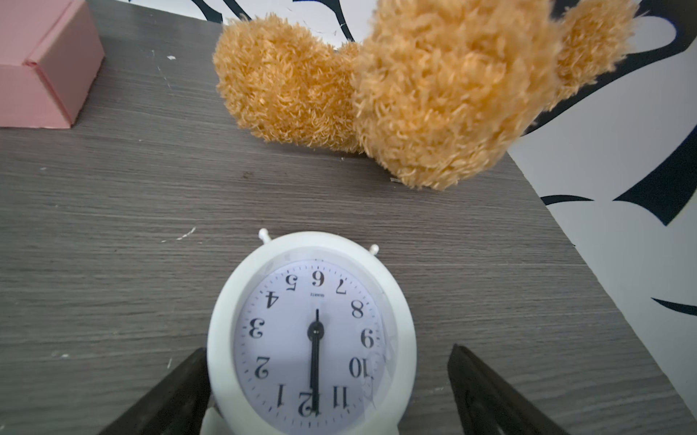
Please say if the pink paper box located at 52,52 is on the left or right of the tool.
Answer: Left
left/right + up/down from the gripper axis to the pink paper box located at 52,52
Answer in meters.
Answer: Left by 0.19 m, up by 0.11 m
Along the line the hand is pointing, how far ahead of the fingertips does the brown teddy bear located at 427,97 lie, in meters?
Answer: 0.02 m
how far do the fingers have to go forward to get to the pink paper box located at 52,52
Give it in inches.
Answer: 5 in
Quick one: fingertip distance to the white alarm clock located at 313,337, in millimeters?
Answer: 13 mm
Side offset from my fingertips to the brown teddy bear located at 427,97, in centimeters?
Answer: Right by 3 cm
